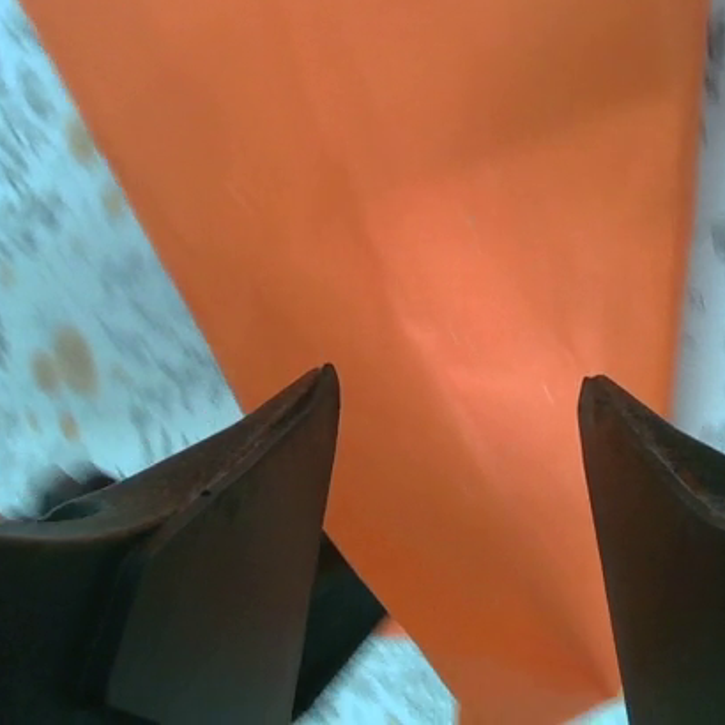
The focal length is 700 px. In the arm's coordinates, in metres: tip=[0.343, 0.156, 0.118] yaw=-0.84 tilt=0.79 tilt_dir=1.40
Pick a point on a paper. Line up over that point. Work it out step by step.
Paper: pixel (428, 142)
Spot straight below the gripper: (619, 288)
Error right in the picture ≈ -0.070 m
Error up in the picture ≈ 0.045 m
Picture right, in the arm's axes = (cos(yaw), sin(yaw)) = (cos(-0.84), sin(-0.84)) = (0.667, -0.745)
Picture up, in the arm's axes = (-sin(yaw), cos(yaw)) = (0.745, 0.667)
Move = error right × picture right + error up × picture up = -0.070 × (0.667, -0.745) + 0.045 × (0.745, 0.667) = (-0.013, 0.082) m
Goal = tip + move = (0.343, 0.156) + (-0.013, 0.082) = (0.330, 0.238) m
Distance to move = √((-0.013)² + 0.082²) = 0.083 m
Lined up to begin with (within 0.02 m)? 0.083 ≥ 0.02, so no
